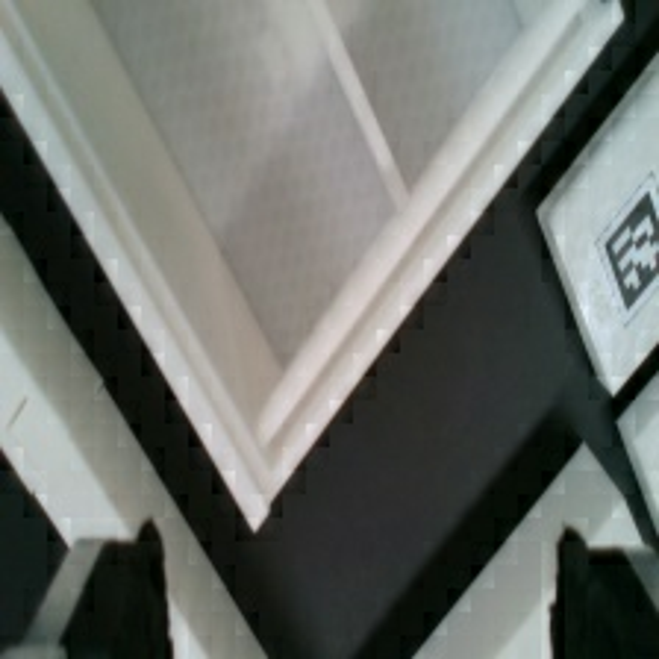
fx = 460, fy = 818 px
A straight line from the cabinet seen at column 280, row 354 to the spot at pixel column 425, row 533 would be 0.083 meters long.
Measured from the camera, the spot at pixel column 425, row 533 is 0.217 meters away.
distance from the spot at pixel column 466, row 325 to the spot at pixel column 201, row 366 is roughly 0.115 meters
Checking the spot at pixel column 201, row 366 against the spot at pixel column 316, row 557, the farther from the camera turns out to be the spot at pixel column 316, row 557.
